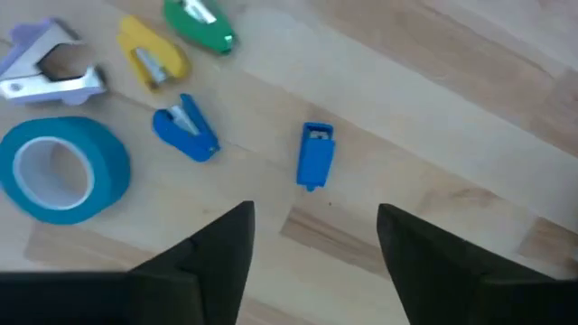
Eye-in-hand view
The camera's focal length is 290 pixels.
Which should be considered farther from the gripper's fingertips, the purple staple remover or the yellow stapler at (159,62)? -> the purple staple remover
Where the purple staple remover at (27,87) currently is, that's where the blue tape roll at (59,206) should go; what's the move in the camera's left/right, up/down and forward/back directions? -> 1.4 cm to the left, 6.7 cm up, 0.4 cm back
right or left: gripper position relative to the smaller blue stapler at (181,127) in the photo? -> right
